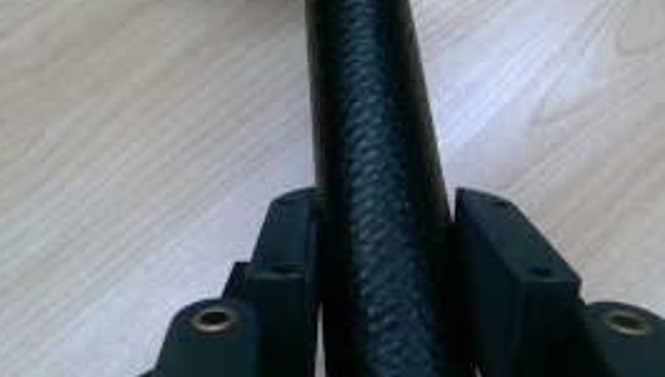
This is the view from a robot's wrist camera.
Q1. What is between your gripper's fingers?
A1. A black, textured, tube-like object

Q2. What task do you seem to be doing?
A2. Grasping a long black object

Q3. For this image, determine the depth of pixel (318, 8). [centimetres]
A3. 13.8 cm

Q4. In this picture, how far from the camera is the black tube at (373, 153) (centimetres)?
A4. 10.2 cm

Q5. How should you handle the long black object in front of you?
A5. Close your fingers evenly on both sides and grip it firmly enough that it doesn't slip or roll.

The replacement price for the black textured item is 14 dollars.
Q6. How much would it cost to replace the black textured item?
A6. It would cost 14 dollars to replace.

